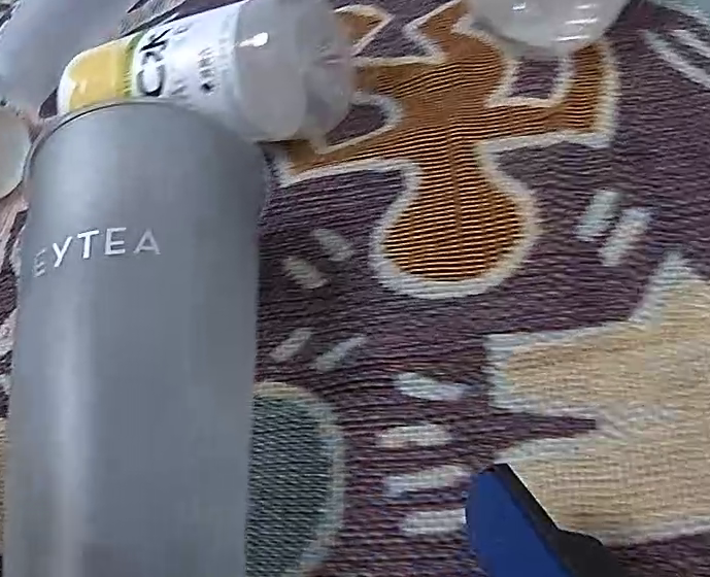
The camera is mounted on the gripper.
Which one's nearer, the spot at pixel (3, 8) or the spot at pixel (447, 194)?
The spot at pixel (447, 194).
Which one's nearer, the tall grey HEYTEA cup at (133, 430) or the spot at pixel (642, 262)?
The tall grey HEYTEA cup at (133, 430).
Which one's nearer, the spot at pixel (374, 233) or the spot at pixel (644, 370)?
The spot at pixel (644, 370).
